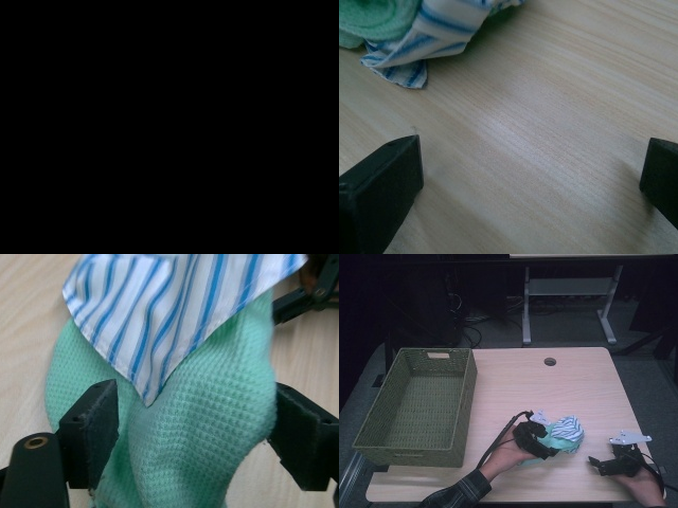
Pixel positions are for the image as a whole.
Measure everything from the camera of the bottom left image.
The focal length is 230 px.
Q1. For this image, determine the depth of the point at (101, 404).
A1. approx. 80 mm

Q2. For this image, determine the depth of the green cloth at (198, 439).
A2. approx. 84 mm

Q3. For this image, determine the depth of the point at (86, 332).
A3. approx. 148 mm

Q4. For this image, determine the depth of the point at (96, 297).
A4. approx. 166 mm

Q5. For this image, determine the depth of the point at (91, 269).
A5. approx. 166 mm

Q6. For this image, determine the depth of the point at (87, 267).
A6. approx. 167 mm

